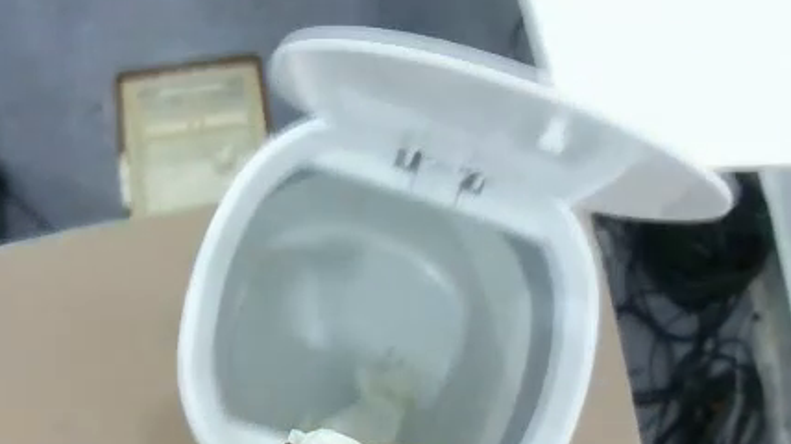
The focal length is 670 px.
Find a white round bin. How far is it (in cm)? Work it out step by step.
Location: (396, 276)
Opposite edges: (215, 215), (591, 358)
Apparent size = √((591 − 215)² + (358 − 215)²) = 402 px
Actual size ≈ 13.3 cm
Depth = focal length × actual size ÷ apparent size = 670 × 13.3 ÷ 402 = 22.2 cm
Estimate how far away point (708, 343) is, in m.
1.35
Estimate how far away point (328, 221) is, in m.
0.23
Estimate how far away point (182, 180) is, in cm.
106.0
